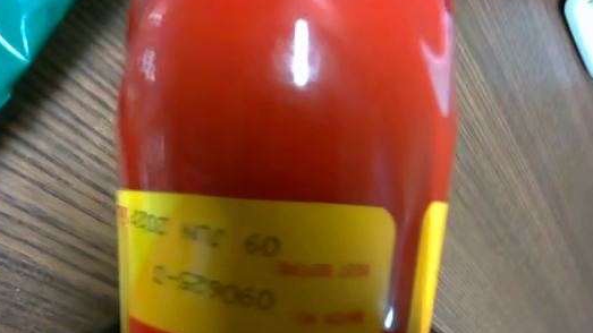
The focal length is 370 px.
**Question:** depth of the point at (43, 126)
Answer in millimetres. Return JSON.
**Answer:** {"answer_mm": 77}

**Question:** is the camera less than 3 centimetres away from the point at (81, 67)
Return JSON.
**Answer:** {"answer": false}

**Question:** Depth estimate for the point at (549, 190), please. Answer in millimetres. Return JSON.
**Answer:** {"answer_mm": 239}

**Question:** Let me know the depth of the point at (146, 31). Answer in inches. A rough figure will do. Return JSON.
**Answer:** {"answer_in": 3}

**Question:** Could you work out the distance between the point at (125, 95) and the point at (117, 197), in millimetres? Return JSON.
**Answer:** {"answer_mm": 26}

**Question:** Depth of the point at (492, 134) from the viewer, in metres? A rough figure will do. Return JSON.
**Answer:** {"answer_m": 0.19}

